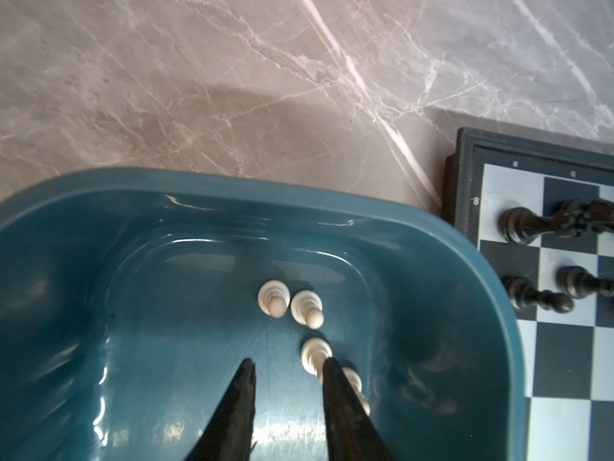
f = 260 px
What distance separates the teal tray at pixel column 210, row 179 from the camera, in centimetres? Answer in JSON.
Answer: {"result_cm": 6.6}
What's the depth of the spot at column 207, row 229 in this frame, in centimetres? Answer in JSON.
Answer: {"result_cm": 11.8}
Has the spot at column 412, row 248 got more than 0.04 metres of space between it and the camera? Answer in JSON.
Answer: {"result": true}
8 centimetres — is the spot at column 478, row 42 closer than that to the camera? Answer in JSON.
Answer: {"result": false}
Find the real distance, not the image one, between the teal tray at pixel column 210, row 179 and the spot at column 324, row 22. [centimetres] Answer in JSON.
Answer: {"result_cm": 12.7}
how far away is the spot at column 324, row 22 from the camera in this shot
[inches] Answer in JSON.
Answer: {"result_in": 5.6}
